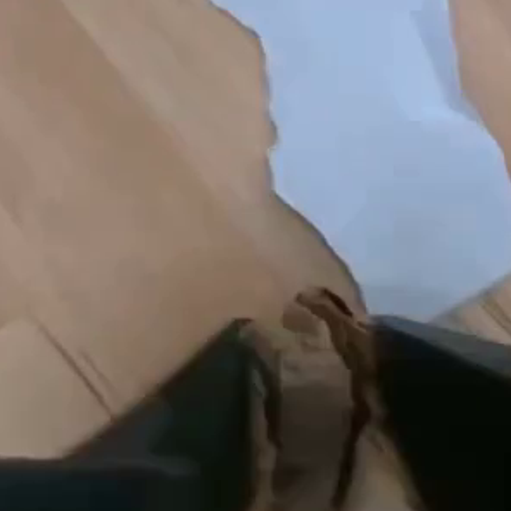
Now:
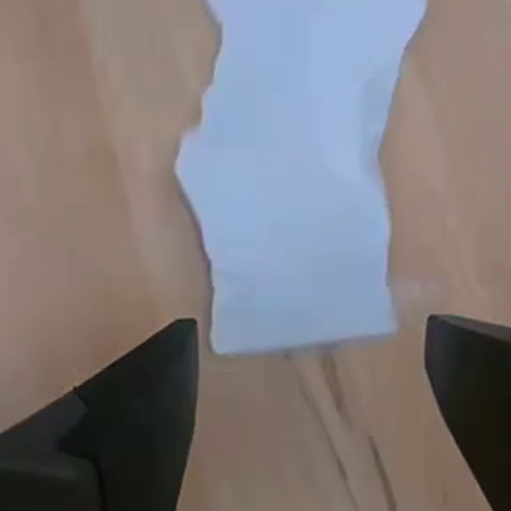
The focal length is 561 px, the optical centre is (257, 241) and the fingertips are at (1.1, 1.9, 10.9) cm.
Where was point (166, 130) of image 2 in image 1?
[250, 154]
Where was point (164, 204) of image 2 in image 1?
[275, 220]
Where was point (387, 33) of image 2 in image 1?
out of view
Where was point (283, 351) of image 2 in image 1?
[449, 311]
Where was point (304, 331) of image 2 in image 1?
[456, 283]
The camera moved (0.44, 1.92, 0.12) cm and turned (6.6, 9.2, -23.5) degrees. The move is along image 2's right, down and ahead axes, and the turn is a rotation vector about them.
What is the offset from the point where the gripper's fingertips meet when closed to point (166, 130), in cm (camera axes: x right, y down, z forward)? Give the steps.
Match in image 1: (250, 154)
Lens distortion: small
Without the rotation = (250, 154) rotated by (-6.6, -9.2, 23.5) degrees = (184, 203)
Parallax in y = 203 − 130 = 73 px
Pixels from centre = 203 − 241 = -38 px
Depth = (focal length × move down − pixels from centre × move ahead) ÷ parallax = (561 × 1.92 − (-38) × 0.12) ÷ 73 = (1077.12 − (-4.56)) ÷ 73 = 1081.68 ÷ 73 = 14.8 cm
Right of the camera = (x − centre x) × depth ÷ focal length = (166 − 257) × 14.8 ÷ 561 = -2.4 cm
Down from the camera = (y − centre y) × depth ÷ focal length = (130 − 241) × 14.8 ÷ 561 = -2.9 cm
From the fingertips = (right, down, depth) − fingertips = (-2.4, -2.9, 14.8) − (1.1, 1.9, 10.9) = (-3.5, -4.8, 3.9) cm
Would closing now pinch that exact spot? no
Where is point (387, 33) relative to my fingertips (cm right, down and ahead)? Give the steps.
Match in image 1: out of view, so can't triangulate
Depth by eye ≈ 16.2 cm
Right of the camera = (x − centre x) × depth ÷ focal length = (387 − 257) × 16.2 ÷ 561 = 3.8 cm
Down from the camera = (y − centre y) × depth ÷ focal length = (33 − 241) × 16.2 ÷ 561 = -6.0 cm
From the fingertips = (right, down, depth) − fingertips = (3.8, -6.0, 16.2) − (1.1, 1.9, 10.9) = (2.7, -7.9, 5.3) cm
Would closing now pinch that exact spot? no
